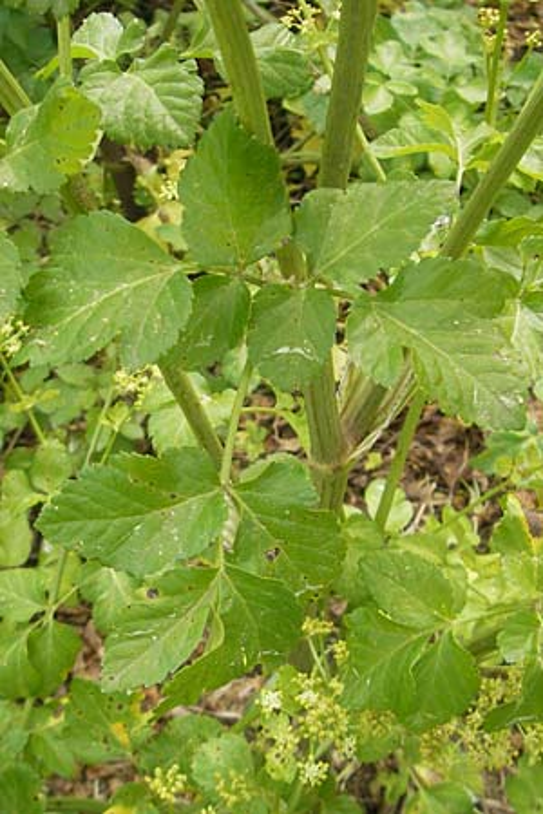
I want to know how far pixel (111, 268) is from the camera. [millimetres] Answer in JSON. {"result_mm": 515}
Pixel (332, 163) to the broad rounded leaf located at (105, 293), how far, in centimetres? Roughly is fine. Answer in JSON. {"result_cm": 10}
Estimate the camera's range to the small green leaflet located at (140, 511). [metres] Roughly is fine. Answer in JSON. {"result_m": 0.54}
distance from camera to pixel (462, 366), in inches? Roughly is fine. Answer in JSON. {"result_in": 20}
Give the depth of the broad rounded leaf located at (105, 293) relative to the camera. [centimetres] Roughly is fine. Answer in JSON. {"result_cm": 51}
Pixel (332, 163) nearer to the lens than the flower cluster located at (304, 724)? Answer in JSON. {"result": true}
